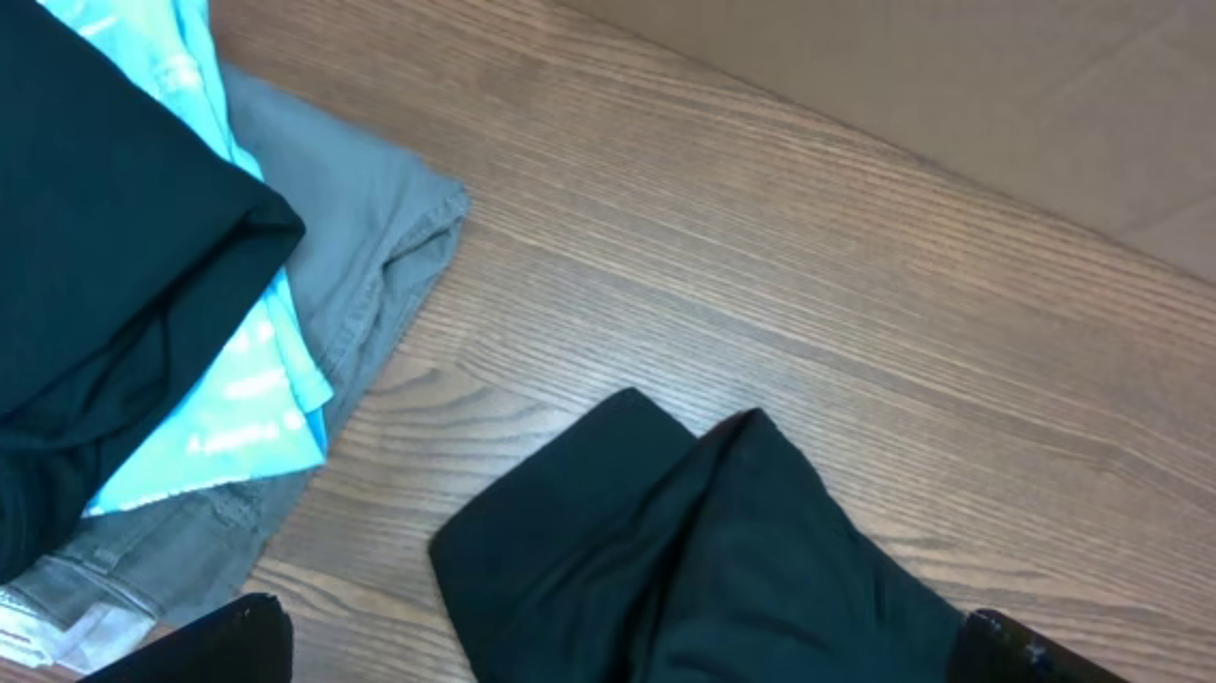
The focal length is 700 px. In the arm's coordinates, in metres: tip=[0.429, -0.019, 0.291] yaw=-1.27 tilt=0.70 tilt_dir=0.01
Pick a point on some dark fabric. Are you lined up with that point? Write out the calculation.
Dark fabric: pixel (658, 568)
Where the gripper would land, going straight down: (493, 561)
Offset right in the image ≈ 0.090 m
Offset up in the image ≈ -0.004 m
Image right, in the arm's axes = (cos(yaw), sin(yaw)) = (cos(-1.27), sin(-1.27)) = (0.296, -0.955)
Image up, in the arm's axes = (-sin(yaw), cos(yaw)) = (0.955, 0.296)
Move = offset right × image right + offset up × image up = 0.090 × (0.296, -0.955) + (-0.004) × (0.955, 0.296) = (0.023, -0.087) m
Target = tip + move = (0.429, -0.019) + (0.023, -0.087) = (0.452, -0.106) m
Length of the move = √(0.023² + (-0.087)²) = 0.090 m
Lined up (within 0.02 m)? 0.090 ≥ 0.02, so no
